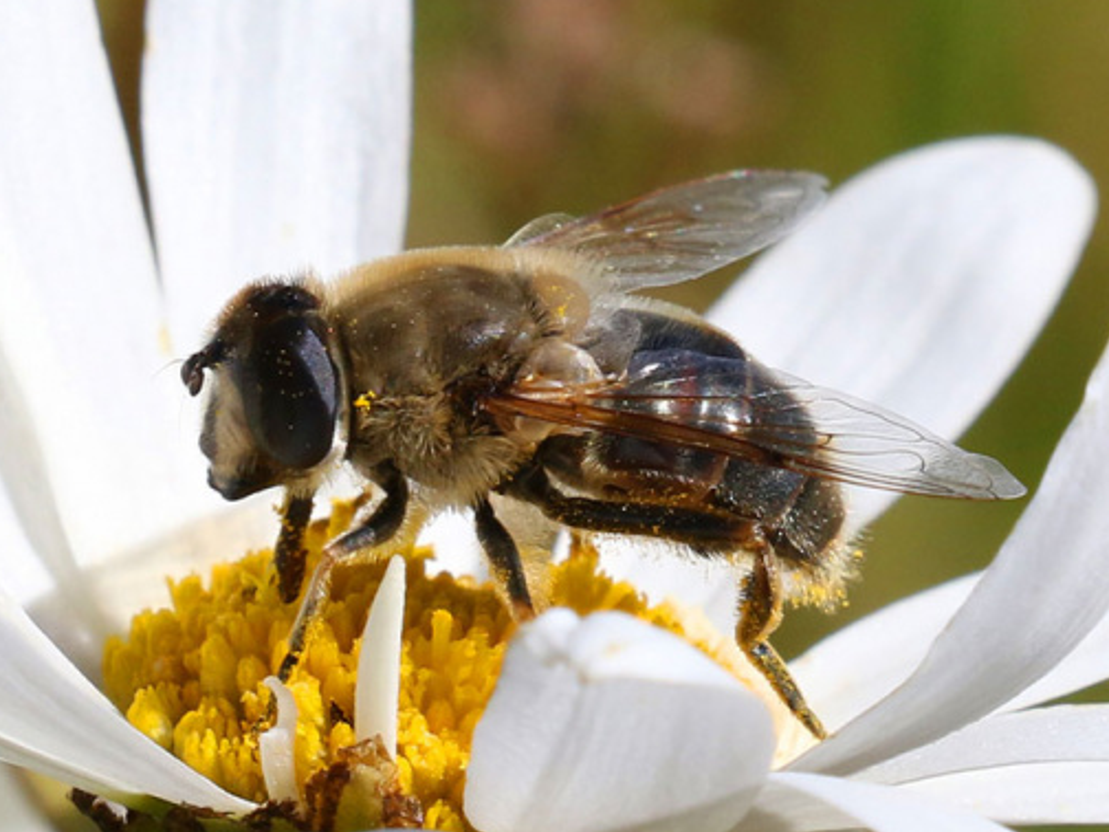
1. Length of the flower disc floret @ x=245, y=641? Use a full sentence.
The longest measurement of the flower disc floret @ x=245, y=641 is around 11 mm.
